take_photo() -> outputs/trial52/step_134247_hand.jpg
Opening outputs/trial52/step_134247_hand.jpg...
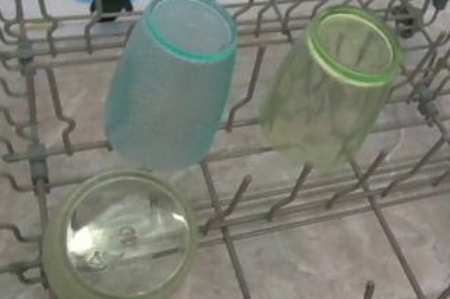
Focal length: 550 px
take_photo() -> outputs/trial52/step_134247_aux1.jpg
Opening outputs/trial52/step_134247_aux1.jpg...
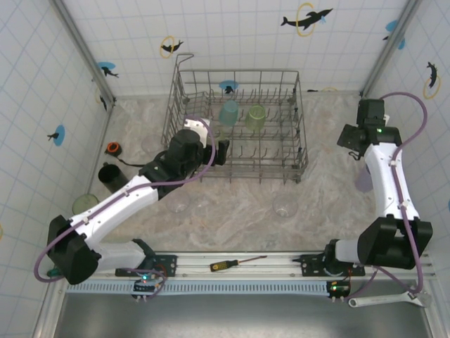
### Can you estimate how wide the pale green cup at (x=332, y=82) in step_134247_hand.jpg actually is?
7.2 cm

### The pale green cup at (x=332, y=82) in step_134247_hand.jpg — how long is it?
11.3 cm

